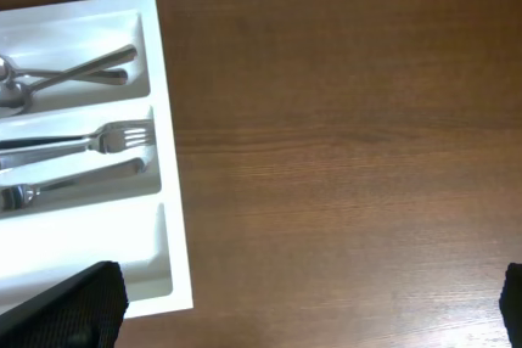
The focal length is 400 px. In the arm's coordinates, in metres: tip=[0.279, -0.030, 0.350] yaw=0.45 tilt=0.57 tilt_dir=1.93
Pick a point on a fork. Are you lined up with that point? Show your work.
Fork: at (111, 140)
Where the gripper would land: (291, 213)
Offset right in the picture ~ -0.205 m
Offset up in the picture ~ 0.080 m
Picture right, in the arm's axes = (cos(yaw), sin(yaw)) = (cos(0.45), sin(0.45)) = (0.900, 0.435)
Picture up, in the arm's axes = (-sin(yaw), cos(yaw)) = (-0.435, 0.900)
Move = offset right * picture right + offset up * picture up = -0.205 * (0.900, 0.435) + 0.080 * (-0.435, 0.900) = (-0.219, -0.017) m
Target = tip + move = (0.279, -0.030) + (-0.219, -0.017) = (0.060, -0.047) m
Distance to move = sqrt((-0.219)**2 + (-0.017)**2) = 0.220 m
Lined up (within 0.02 m)? 0.220 >= 0.02, so no
